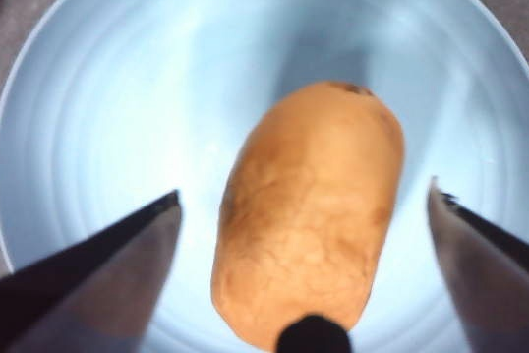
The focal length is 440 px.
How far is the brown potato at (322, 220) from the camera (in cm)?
13.1
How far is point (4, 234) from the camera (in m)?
0.163
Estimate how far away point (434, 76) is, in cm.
16.5
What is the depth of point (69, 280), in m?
0.080
